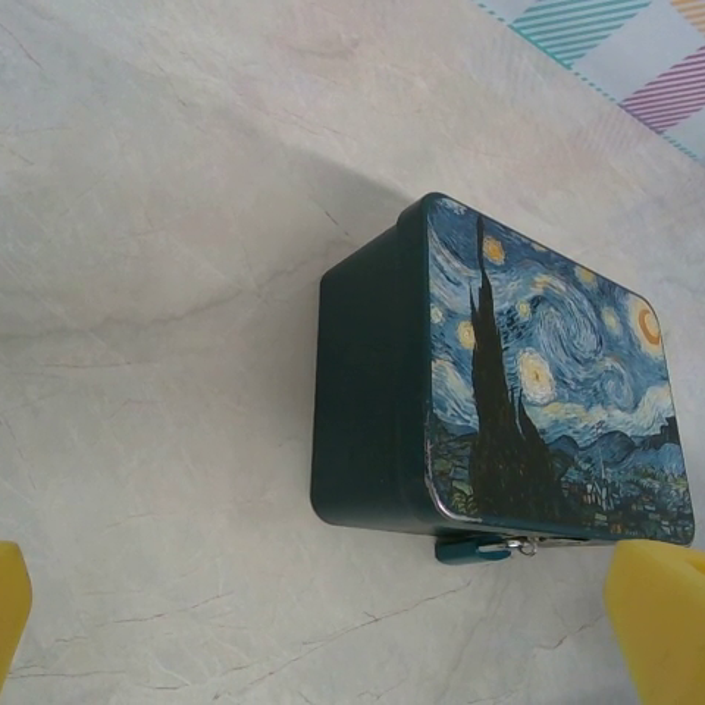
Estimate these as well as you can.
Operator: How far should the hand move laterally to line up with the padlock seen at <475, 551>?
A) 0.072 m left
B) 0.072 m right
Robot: B
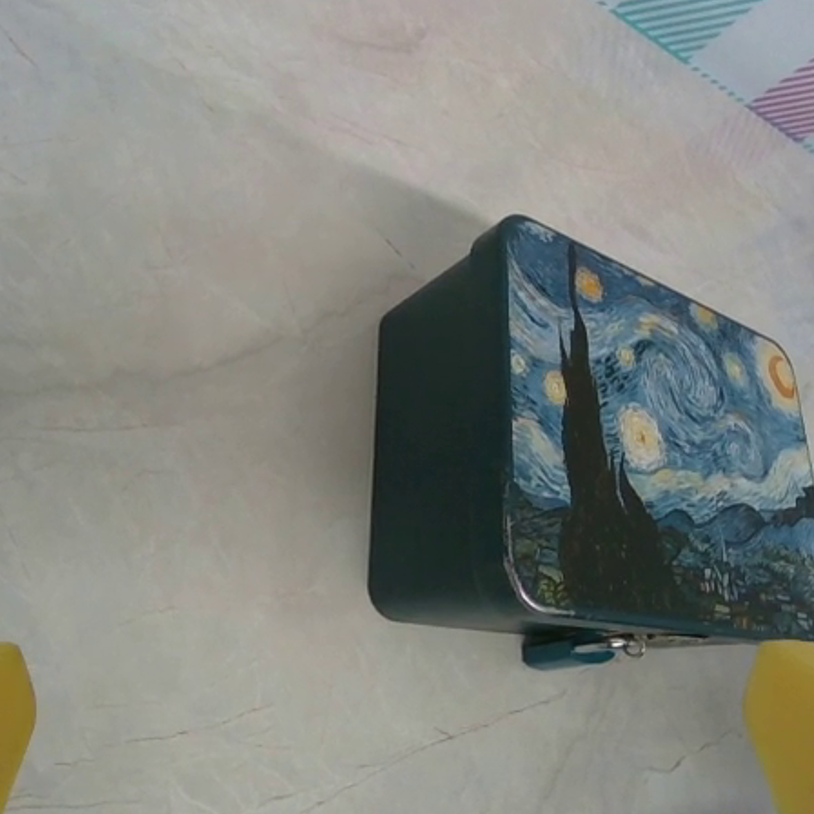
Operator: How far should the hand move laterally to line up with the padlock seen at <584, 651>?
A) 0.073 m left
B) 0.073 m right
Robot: B
